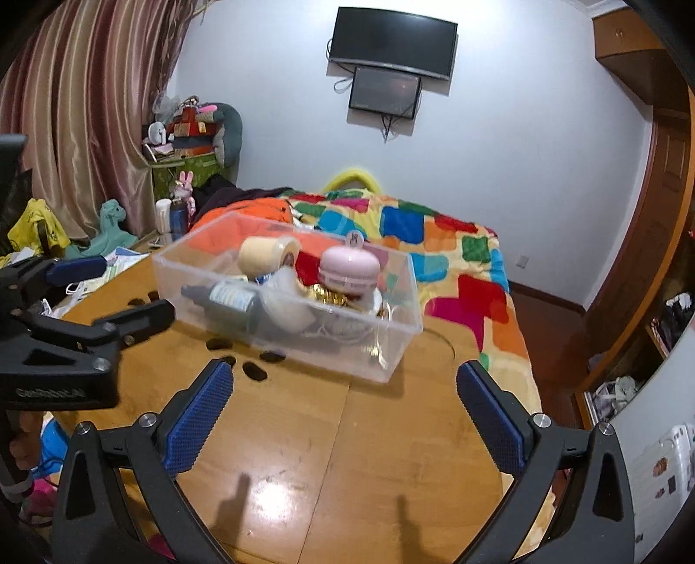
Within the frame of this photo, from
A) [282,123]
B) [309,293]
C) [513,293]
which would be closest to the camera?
[309,293]

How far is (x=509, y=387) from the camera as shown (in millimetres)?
418

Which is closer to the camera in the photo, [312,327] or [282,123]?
[312,327]

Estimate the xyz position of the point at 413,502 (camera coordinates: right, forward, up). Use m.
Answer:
(0.054, 0.149, -0.162)

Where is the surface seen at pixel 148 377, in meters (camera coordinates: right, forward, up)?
(-0.176, 0.187, -0.081)

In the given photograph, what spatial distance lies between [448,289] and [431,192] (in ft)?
3.90

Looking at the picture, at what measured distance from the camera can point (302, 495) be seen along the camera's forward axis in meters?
0.14

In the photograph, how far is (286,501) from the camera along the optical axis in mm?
137

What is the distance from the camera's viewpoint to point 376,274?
0.26m

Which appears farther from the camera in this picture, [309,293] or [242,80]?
[242,80]

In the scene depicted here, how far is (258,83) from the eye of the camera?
1392 mm

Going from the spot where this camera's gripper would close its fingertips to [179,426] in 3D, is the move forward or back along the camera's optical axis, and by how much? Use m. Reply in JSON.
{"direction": "back", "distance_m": 0.068}

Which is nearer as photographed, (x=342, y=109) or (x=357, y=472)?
(x=357, y=472)

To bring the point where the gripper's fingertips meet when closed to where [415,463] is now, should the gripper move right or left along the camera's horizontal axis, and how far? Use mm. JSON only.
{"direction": "right", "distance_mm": 59}

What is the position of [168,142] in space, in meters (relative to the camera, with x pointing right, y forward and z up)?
(-1.248, 1.420, 1.047)

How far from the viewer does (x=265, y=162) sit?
67.80 inches

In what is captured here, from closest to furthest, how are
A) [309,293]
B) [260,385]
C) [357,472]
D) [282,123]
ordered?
1. [357,472]
2. [260,385]
3. [309,293]
4. [282,123]

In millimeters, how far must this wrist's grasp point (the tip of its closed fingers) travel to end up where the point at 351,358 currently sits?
108

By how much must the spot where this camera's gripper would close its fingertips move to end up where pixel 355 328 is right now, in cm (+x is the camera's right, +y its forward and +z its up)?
(0.9, 8.4, 0.4)

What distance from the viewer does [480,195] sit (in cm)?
151.5

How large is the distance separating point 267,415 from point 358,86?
1686 mm

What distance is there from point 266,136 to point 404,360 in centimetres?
185.0

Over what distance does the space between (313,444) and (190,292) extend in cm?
17.5

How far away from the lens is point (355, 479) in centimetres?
16.2

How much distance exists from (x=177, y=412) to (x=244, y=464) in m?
0.12

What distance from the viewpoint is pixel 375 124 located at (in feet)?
4.72

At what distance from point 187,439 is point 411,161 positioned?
1.75 meters
